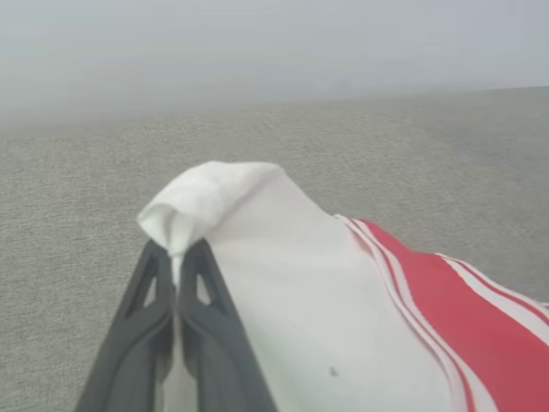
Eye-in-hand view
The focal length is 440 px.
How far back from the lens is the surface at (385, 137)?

Maybe 408 mm.

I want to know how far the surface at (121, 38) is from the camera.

The surface at (121, 38) sits about 460 mm away.

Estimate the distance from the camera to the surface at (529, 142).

453 mm, roughly.

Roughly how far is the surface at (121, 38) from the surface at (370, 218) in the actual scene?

I'd say 333 mm.

